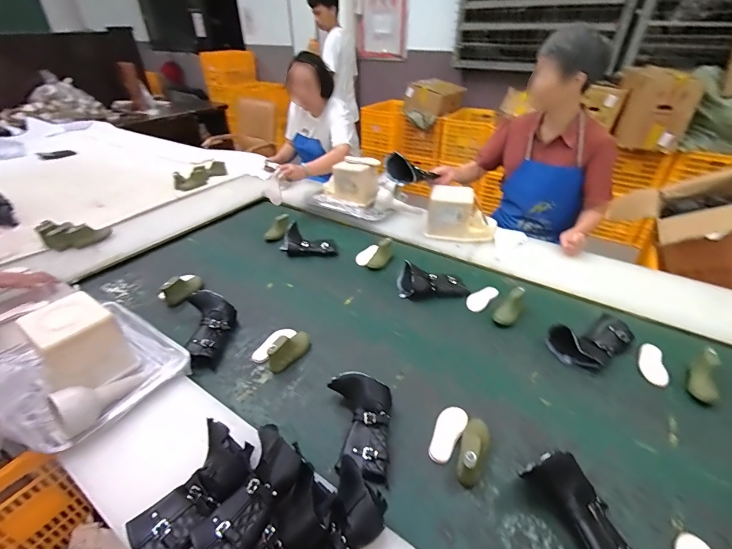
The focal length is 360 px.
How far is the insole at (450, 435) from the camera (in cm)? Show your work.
Endpoints: (459, 407), (432, 460)
Physical size ~ 12.4 cm
Size in pixels = sqrt((459 - 432)**2 + (460 - 407)**2) = 59 px
Distance = focal length * physical size / size in pixels = 360 * 12.4 / 59 = 75.7 cm
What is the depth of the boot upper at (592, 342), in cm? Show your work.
Endpoints: (552, 353), (634, 335)
Physical size ~ 21.7 cm
Size in pixels = sqrt((634 - 552)**2 + (353 - 335)**2) = 84 px
Distance = focal length * physical size / size in pixels = 360 * 21.7 / 84 = 93.0 cm
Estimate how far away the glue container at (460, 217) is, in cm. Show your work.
Endpoints: (425, 222), (495, 222)
Physical size ~ 25.3 cm
Size in pixels = 495 - 425 = 70 px
Distance = focal length * physical size / size in pixels = 360 * 25.3 / 70 = 130.1 cm
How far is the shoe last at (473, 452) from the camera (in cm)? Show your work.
Endpoints: (481, 419), (464, 486)
Physical size ~ 13.4 cm
Size in pixels = sqrt((481 - 464)**2 + (486 - 419)**2) = 69 px
Distance = focal length * physical size / size in pixels = 360 * 13.4 / 69 = 69.9 cm
